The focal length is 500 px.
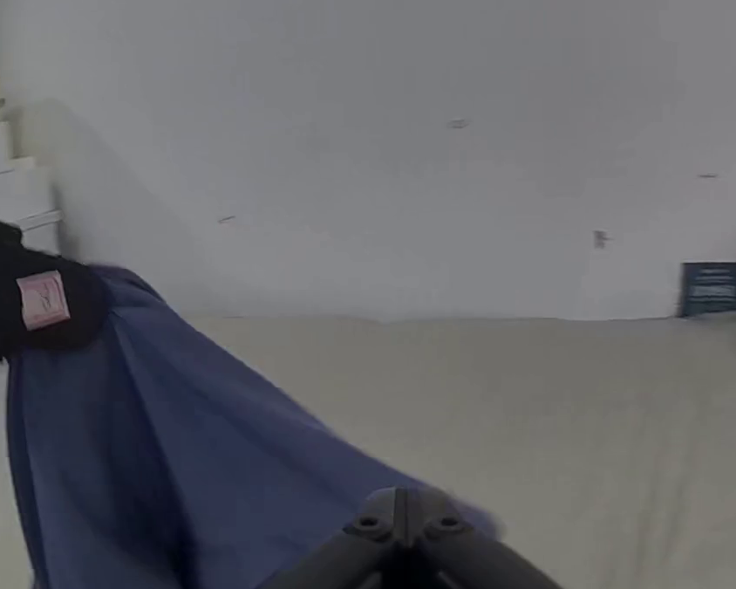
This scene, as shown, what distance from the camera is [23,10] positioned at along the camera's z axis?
1334 mm

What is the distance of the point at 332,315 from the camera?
52.39 inches

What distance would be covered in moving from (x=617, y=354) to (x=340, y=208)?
74.5 cm

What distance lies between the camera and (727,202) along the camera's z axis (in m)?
0.976

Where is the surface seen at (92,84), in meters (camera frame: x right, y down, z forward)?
(-0.886, -0.661, 1.339)

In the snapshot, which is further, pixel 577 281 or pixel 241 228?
pixel 241 228

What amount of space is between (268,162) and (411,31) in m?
0.495

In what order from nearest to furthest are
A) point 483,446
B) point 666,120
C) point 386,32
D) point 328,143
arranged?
point 483,446 < point 666,120 < point 386,32 < point 328,143

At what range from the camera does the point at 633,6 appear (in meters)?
0.906

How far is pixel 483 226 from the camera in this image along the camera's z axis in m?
1.162

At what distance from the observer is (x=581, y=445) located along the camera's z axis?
62.0 centimetres

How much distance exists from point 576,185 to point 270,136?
0.778 m

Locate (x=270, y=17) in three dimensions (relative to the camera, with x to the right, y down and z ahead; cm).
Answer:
(-26.2, -71.6, 114.5)

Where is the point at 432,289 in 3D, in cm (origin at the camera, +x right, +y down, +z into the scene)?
(16.3, -1.3, 123.8)

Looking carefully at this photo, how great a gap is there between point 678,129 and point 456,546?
121.2cm

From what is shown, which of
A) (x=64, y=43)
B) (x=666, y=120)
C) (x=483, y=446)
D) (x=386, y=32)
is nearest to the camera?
(x=483, y=446)

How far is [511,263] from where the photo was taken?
116.8 cm

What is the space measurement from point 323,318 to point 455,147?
526mm

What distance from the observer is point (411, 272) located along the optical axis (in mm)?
1241

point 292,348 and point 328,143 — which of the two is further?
point 328,143

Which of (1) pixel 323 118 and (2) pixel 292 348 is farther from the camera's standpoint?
(1) pixel 323 118

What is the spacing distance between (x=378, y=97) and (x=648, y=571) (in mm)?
1092

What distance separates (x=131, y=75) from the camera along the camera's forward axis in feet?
4.254
